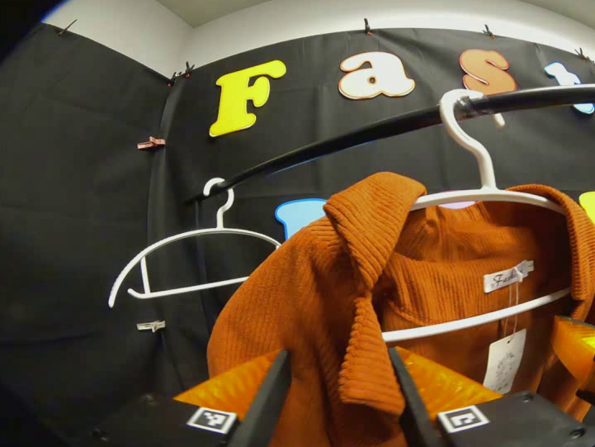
what depth is the point at (202, 123) at
In inches, please. Digits only. -> 32.8
please estimate depth for the point at (247, 221)
In inches, please. Digits only. -> 29.6
How far does the point at (526, 133) sit from the point at (155, 78)? In inches, please. Digits only. -> 54.7
Need the closer of the point at (344, 67) and the point at (155, 78) to the camera. -> point at (344, 67)
Measured from the camera, is the point at (305, 43) farther than the point at (178, 291)? -> Yes
What's the camera's distance to the point at (526, 133)? In inches, please. Digits only. -> 19.6
